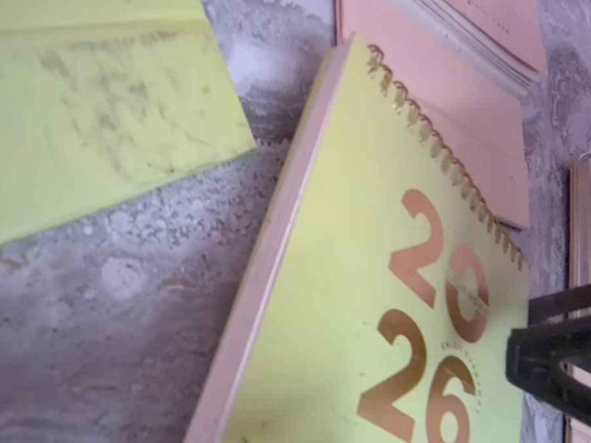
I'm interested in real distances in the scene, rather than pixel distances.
Please give distance of the spot at pixel (47,175) from the spot at pixel (564,423). Round it. Don't use digits.
Answer: twenty-eight centimetres
Order the spot at pixel (432,383) and the spot at pixel (134,132) by distance to the camera: which is closest?
Answer: the spot at pixel (134,132)
closest to cam between the spot at pixel (564,423) and the spot at pixel (371,101)?
Answer: the spot at pixel (371,101)
